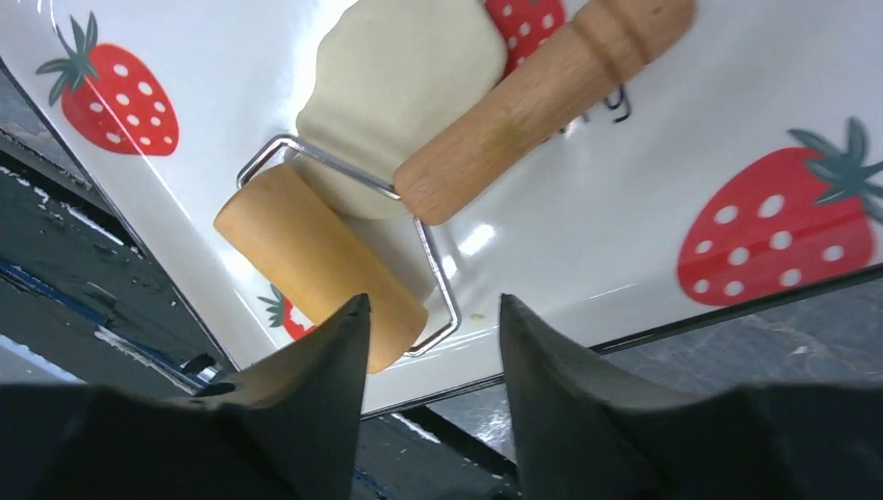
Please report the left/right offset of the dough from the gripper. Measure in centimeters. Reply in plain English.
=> Close to 0.9cm left.
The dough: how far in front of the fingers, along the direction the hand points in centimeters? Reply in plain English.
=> 9.2cm along the approach axis.
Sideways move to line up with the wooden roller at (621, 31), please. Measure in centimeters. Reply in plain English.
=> Best guess: 5.8cm right.
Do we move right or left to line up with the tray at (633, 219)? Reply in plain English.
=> Right, I think.
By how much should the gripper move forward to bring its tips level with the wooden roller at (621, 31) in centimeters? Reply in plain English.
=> Around 6.2cm forward.
